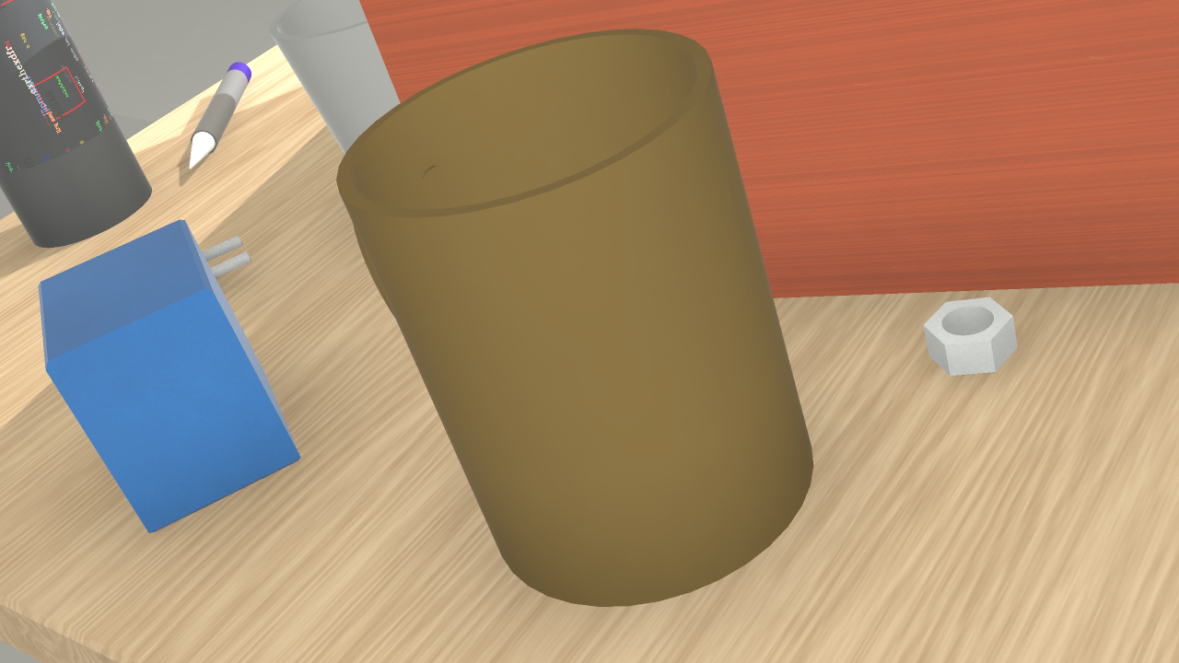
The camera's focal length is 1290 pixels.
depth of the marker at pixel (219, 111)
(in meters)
0.660
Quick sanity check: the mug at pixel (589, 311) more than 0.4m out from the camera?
no
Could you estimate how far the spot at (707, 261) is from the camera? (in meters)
0.262
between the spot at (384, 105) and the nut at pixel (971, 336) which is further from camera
spot at (384, 105)
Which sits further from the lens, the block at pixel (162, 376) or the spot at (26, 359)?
spot at (26, 359)
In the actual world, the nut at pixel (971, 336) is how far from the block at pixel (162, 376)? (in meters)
0.217
